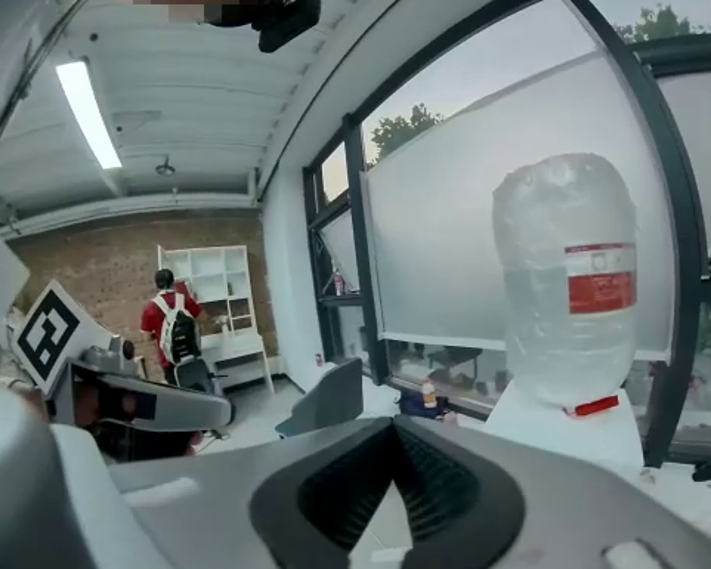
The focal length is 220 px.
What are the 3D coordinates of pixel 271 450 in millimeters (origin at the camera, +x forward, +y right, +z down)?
(69, -33, 60)

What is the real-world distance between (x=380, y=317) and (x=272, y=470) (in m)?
1.612

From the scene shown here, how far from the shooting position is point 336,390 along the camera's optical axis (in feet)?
3.170

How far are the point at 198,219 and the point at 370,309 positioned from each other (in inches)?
105.68

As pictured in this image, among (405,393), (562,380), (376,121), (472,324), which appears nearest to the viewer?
(562,380)

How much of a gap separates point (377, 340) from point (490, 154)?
138.4 cm

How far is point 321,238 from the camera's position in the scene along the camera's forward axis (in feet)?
7.776

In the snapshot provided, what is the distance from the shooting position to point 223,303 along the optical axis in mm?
2739

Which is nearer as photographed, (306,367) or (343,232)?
(343,232)

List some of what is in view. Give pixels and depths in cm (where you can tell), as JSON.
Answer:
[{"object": "person", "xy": [170, 319]}, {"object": "bottle", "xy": [571, 275], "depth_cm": 22.9}]

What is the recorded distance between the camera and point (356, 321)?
81.79 inches

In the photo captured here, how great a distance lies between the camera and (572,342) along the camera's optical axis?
231 mm

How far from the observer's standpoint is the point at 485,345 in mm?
958

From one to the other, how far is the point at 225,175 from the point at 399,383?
316.0cm

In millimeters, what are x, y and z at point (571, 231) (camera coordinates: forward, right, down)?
(228, 302, -85)

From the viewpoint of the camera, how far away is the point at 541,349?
0.274 meters

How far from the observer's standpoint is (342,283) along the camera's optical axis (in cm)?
214.6

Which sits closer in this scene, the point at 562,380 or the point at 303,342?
the point at 562,380
